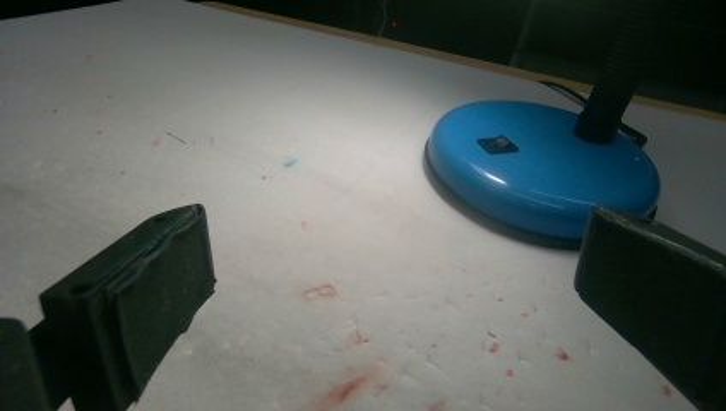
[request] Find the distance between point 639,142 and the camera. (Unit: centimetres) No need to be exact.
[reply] 28cm
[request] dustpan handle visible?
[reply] no
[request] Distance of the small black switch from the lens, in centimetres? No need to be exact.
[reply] 22cm
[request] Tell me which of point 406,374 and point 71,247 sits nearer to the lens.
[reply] point 406,374
